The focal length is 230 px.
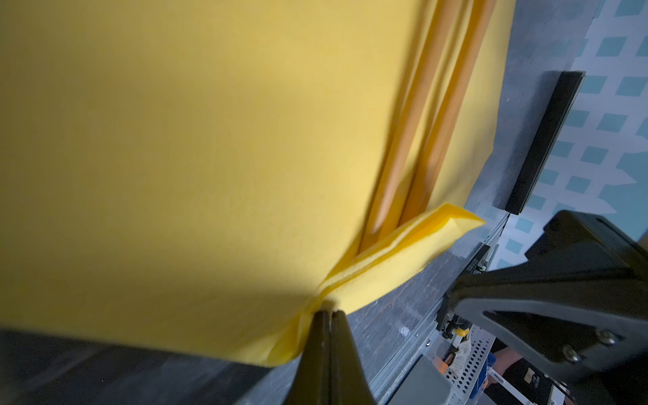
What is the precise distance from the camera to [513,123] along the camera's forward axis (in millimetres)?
235

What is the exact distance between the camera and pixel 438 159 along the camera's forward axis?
0.339 feet

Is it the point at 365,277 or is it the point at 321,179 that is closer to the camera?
the point at 321,179

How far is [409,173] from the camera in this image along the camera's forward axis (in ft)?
0.333

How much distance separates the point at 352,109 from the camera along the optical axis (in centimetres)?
6.1

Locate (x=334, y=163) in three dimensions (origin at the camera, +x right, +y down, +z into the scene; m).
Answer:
(0.002, -0.009, 0.065)

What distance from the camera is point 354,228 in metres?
0.088

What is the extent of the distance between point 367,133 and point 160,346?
0.073 m

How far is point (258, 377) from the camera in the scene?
0.082m

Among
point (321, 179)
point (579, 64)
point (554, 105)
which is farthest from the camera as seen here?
point (579, 64)

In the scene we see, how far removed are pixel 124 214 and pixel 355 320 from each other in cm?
11.8

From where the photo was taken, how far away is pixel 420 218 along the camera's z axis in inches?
3.91

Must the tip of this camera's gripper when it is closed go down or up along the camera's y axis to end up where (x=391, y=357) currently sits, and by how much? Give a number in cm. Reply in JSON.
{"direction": "down", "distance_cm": 9.1}

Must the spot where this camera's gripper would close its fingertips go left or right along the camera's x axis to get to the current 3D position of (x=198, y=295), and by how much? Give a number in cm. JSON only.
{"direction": "left", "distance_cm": 2.9}

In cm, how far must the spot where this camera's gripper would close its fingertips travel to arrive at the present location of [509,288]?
9.5

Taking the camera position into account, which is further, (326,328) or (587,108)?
(587,108)

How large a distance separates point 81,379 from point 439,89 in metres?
0.128

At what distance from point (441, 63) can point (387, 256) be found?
7.4 centimetres

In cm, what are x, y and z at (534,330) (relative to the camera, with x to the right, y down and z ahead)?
(11.7, 7.2, 12.9)

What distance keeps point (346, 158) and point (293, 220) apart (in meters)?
0.023

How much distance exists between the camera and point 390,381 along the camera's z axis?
246mm

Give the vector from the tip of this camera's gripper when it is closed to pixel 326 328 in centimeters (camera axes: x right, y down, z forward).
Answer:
(0.0, -0.6, -1.3)

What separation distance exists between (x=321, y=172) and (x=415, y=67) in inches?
1.83

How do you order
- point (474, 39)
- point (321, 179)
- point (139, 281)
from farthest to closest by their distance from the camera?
point (474, 39)
point (321, 179)
point (139, 281)

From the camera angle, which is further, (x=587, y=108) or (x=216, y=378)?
(x=587, y=108)

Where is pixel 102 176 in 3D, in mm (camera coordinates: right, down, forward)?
(-34, -3, 34)

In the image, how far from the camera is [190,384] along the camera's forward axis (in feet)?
0.203
